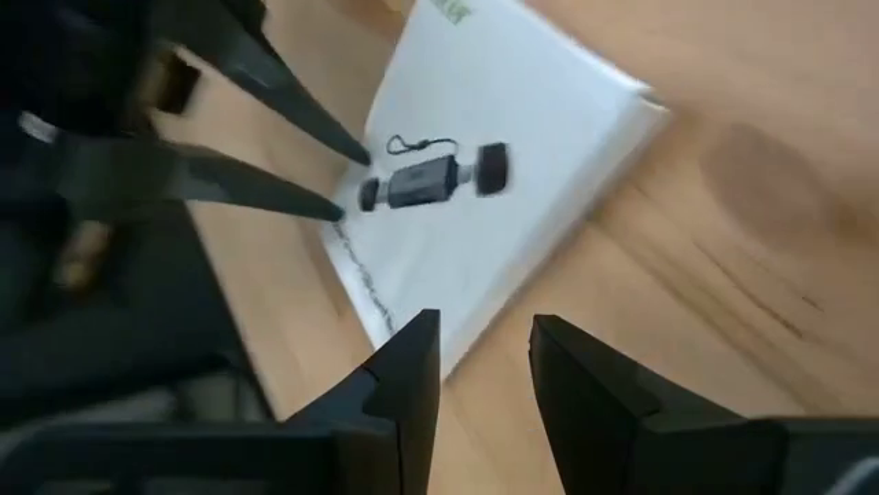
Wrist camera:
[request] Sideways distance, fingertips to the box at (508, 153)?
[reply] 0.008 meters right to line up with the box at (508, 153).
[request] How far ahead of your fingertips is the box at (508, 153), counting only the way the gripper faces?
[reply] 0.042 meters along the approach axis.
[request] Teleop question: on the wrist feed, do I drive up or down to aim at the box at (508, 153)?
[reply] Move up in the image.
